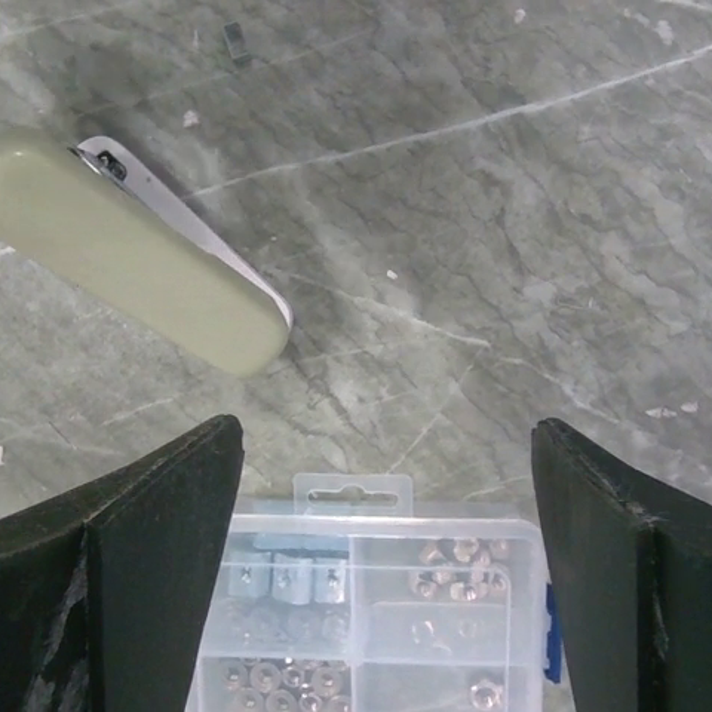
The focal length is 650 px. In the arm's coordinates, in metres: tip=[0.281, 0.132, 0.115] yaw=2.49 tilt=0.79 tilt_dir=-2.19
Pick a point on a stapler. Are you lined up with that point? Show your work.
Stapler: pixel (73, 203)
Going straight down, the gripper lands at: (408, 376)
Gap right in the picture ≈ -0.086 m
Gap up in the picture ≈ 0.057 m
Picture right, in the arm's axes = (cos(yaw), sin(yaw)) = (cos(2.49), sin(2.49)) = (-0.795, 0.606)
Picture up, in the arm's axes = (-sin(yaw), cos(yaw)) = (-0.606, -0.795)
Move = gap right × picture right + gap up × picture up = -0.086 × (-0.795, 0.606) + 0.057 × (-0.606, -0.795) = (0.034, -0.097) m
Goal = tip + move = (0.281, 0.132) + (0.034, -0.097) = (0.315, 0.035) m
Distance to move = √(0.034² + (-0.097)²) = 0.103 m
Lined up (within 0.02 m)? 0.103 ≥ 0.02, so no
